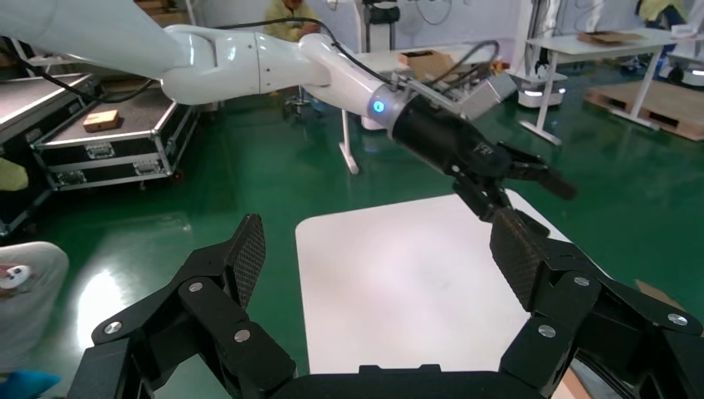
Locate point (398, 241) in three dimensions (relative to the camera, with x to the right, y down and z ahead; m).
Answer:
(0.096, 0.082, 0.782)

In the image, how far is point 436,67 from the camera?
197.8 cm

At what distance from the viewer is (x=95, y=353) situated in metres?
0.080

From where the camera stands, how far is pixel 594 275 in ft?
0.344

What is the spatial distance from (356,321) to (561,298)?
545 mm

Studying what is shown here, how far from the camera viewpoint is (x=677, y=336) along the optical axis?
84mm

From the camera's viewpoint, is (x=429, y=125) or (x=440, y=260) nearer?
(x=429, y=125)

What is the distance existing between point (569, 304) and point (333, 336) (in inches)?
21.07

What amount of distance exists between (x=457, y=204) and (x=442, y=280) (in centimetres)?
27.1

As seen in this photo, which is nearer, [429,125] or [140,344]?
[140,344]

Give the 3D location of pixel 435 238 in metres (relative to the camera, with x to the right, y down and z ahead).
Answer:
(0.175, 0.077, 0.784)

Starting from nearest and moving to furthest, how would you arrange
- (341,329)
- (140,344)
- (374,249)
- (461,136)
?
(140,344)
(461,136)
(341,329)
(374,249)

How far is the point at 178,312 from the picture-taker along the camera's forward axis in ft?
0.333

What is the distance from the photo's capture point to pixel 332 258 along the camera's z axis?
29.18 inches

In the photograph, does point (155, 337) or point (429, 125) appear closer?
point (155, 337)

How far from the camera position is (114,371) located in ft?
0.249

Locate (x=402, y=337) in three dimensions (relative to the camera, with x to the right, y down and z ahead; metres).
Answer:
(0.077, 0.214, 0.581)

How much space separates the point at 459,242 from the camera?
770mm

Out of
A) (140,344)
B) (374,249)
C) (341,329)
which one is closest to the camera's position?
(140,344)

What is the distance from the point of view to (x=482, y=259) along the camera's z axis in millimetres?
722

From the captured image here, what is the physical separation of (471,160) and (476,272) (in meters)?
0.343

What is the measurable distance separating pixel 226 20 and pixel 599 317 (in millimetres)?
3080

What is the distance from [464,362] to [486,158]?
316 millimetres
